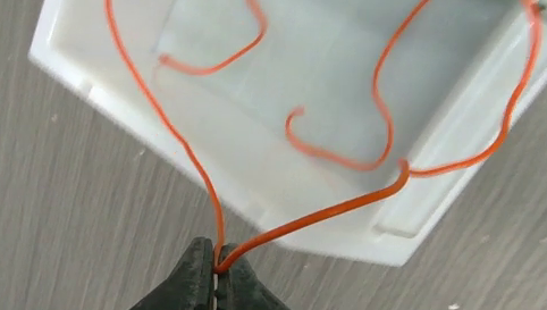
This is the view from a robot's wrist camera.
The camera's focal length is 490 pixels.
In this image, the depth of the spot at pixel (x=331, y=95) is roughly 24.1 cm.
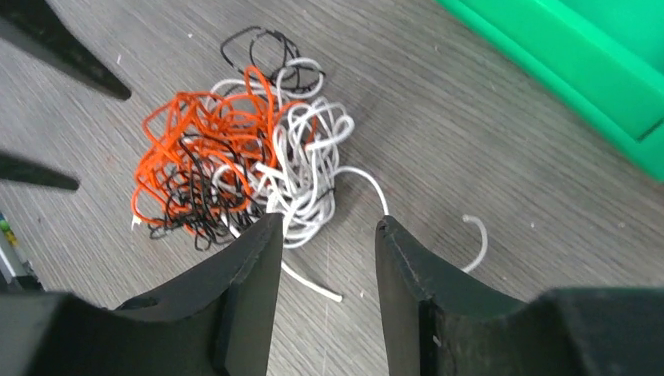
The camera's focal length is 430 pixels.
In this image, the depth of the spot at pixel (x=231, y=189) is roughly 21.3 cm.
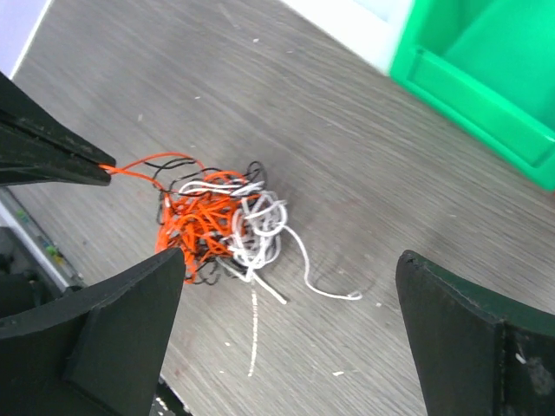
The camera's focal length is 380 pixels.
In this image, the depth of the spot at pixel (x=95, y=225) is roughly 38.8 cm.
